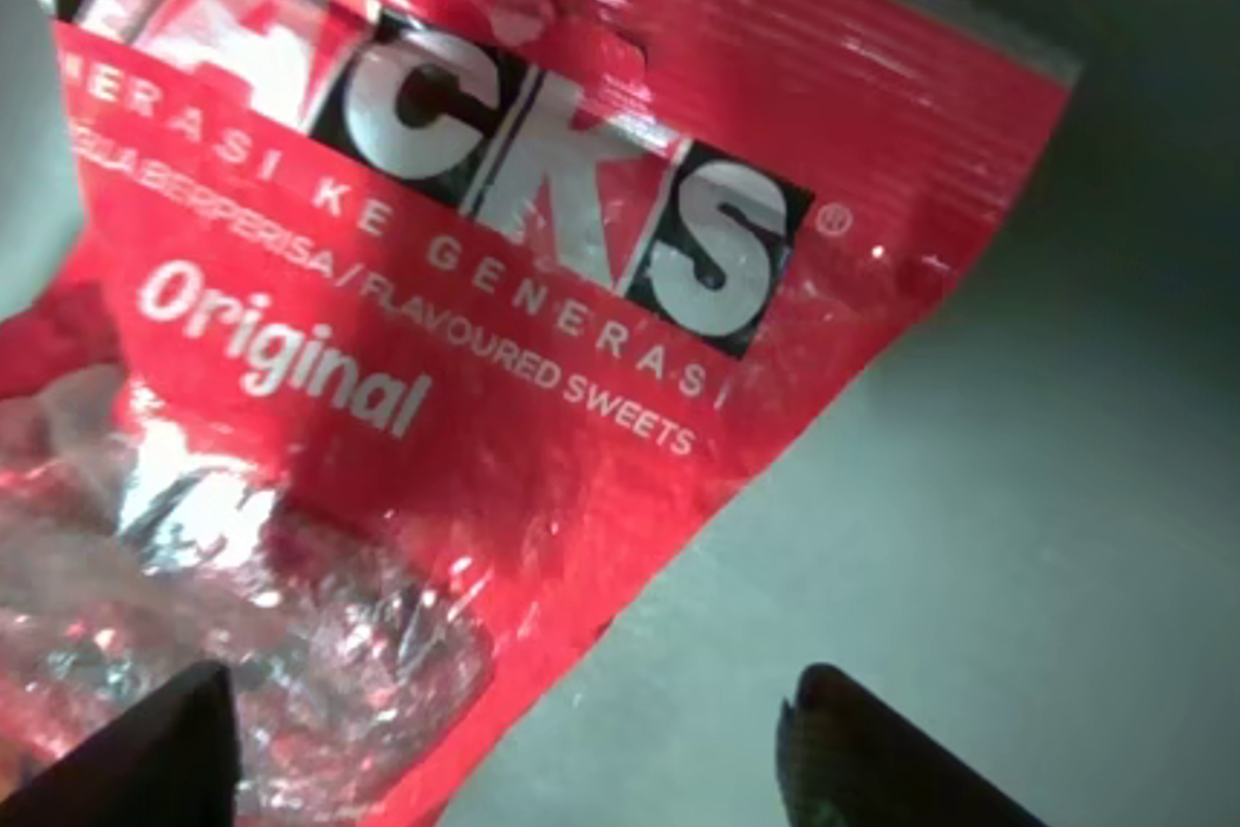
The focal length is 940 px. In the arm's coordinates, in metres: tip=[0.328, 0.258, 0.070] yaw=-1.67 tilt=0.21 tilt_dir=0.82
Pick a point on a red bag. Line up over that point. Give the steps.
Red bag: at (547, 169)
Going straight down, the gripper lands at: (520, 613)
Gap right in the picture ~ 0.002 m
Gap up in the picture ~ 0.051 m
Picture right, in the arm's axes = (cos(yaw), sin(yaw)) = (cos(-1.67), sin(-1.67)) = (-0.099, -0.995)
Picture up, in the arm's axes = (-sin(yaw), cos(yaw)) = (0.995, -0.099)
Move = gap right * picture right + gap up * picture up = 0.002 * (-0.099, -0.995) + 0.051 * (0.995, -0.099) = (0.051, -0.007) m
Goal = tip + move = (0.328, 0.258) + (0.051, -0.007) = (0.379, 0.251) m
Distance to move = sqrt(0.051**2 + (-0.007)**2) = 0.051 m
Lined up before the move (within 0.02 m)? 0.051 >= 0.02, so no
